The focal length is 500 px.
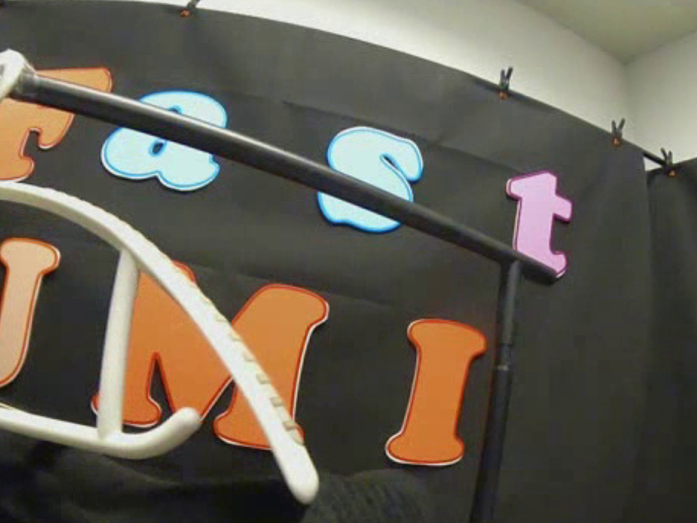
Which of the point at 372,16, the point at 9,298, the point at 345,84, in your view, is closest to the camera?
the point at 9,298

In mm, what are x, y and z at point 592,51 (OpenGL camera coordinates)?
(1076, 1139, -1851)

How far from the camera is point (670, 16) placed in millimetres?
1548

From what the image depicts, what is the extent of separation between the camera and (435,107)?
40.36 inches

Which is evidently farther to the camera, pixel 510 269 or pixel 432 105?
pixel 432 105

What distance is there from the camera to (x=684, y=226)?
41.24 inches

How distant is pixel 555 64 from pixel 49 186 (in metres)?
1.828

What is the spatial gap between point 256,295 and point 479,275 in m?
0.457

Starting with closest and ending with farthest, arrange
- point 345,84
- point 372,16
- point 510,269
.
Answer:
point 510,269, point 345,84, point 372,16

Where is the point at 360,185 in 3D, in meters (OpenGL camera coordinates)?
(0.008, 0.057, -0.318)

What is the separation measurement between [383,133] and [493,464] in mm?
801

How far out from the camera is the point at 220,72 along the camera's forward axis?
93.6cm

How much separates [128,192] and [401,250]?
0.552 metres

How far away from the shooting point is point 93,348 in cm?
78.1

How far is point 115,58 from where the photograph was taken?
0.884 meters

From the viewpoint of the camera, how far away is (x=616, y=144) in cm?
114.5

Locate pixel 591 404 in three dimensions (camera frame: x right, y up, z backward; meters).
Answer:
(0.538, -0.349, -0.941)

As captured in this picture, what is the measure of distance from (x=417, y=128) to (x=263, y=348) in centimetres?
60.0

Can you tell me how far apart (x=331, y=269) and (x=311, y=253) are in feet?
0.164

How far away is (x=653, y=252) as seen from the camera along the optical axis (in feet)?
3.623

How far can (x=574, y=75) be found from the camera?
1746 mm

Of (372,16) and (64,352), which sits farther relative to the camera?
(372,16)

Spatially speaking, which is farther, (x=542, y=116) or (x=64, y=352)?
(x=542, y=116)
